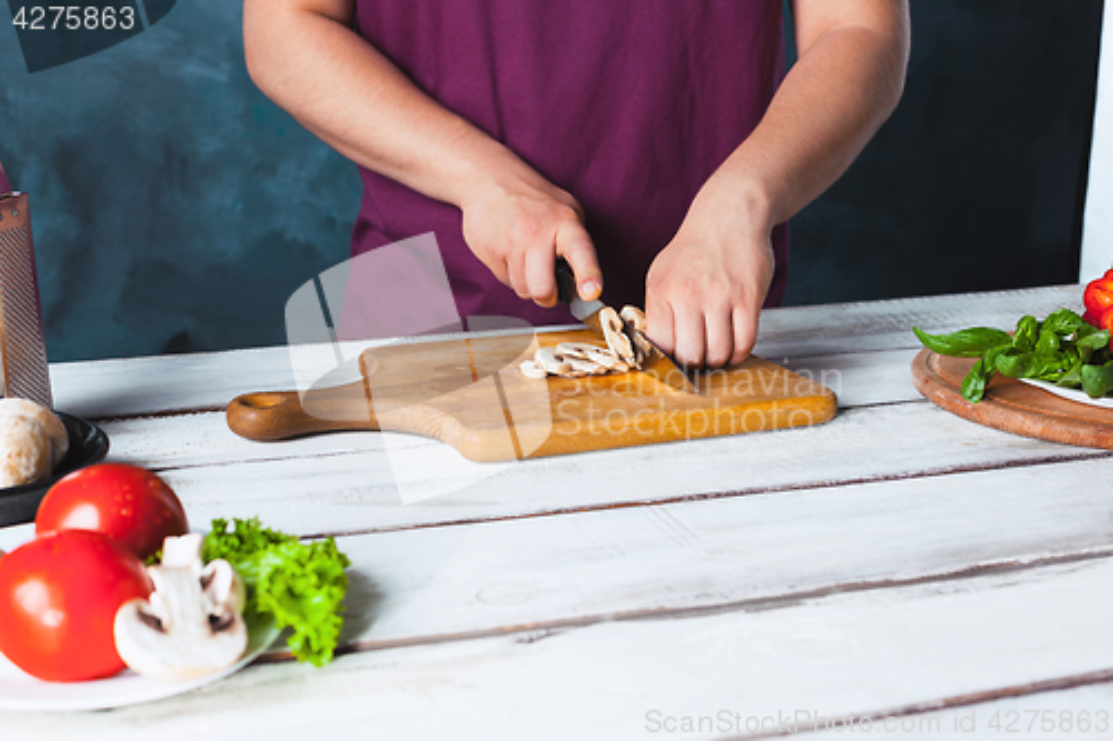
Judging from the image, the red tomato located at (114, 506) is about 2.9 inches long.
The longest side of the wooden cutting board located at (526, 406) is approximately 16.4 inches.
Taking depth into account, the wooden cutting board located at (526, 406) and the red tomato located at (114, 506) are 13.1 inches apart.
